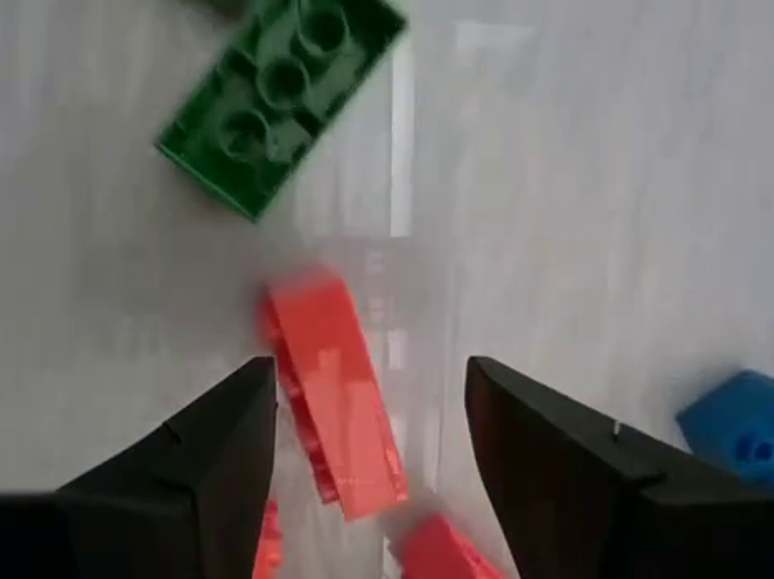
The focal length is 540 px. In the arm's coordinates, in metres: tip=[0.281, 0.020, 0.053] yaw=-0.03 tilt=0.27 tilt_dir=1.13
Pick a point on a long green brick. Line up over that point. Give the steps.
Long green brick: pixel (280, 96)
Where the gripper would land: (345, 353)
Offset right in the image ≈ -0.016 m
Offset up in the image ≈ 0.067 m
Image right, in the arm's axes = (cos(yaw), sin(yaw)) = (cos(-0.03), sin(-0.03)) = (1.000, -0.030)
Image up, in the arm's axes = (-sin(yaw), cos(yaw)) = (0.030, 1.000)
Move = offset right × image right + offset up × image up = -0.016 × (1.000, -0.030) + 0.067 × (0.030, 1.000) = (-0.014, 0.067) m
New position = tip + move = (0.281, 0.020) + (-0.014, 0.067) = (0.267, 0.087) m
Length of the move = √((-0.014)² + 0.067²) = 0.068 m
Lined up already (within 0.02 m)? 0.068 ≥ 0.02, so no
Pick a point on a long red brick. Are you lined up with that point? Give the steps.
Long red brick: pixel (333, 390)
Where the gripper would land: (345, 353)
Offset right in the image ≈ -0.004 m
Offset up in the image ≈ -0.010 m
Image right, in the arm's axes = (cos(yaw), sin(yaw)) = (cos(-0.03), sin(-0.03)) = (1.000, -0.030)
Image up, in the arm's axes = (-sin(yaw), cos(yaw)) = (0.030, 1.000)
Move = offset right × image right + offset up × image up = -0.004 × (1.000, -0.030) + (-0.010) × (0.030, 1.000) = (-0.004, -0.010) m
New position = tip + move = (0.281, 0.020) + (-0.004, -0.010) = (0.277, 0.010) m
Length of the move = √((-0.004)² + (-0.010)²) = 0.011 m
Lined up (within 0.02 m)? 0.011 < 0.02, so yes
